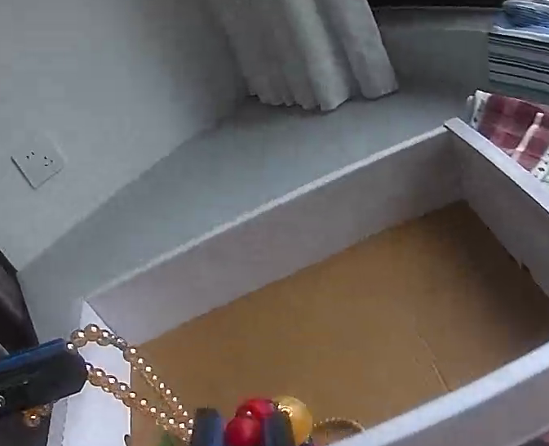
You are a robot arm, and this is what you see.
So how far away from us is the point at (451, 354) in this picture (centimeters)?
42.0 cm
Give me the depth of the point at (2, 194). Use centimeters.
92.0 cm
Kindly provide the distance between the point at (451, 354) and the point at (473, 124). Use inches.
15.1 in
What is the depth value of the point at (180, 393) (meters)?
0.510 m
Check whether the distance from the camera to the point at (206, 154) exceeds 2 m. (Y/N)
N
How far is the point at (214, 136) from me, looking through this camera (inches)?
42.1 in
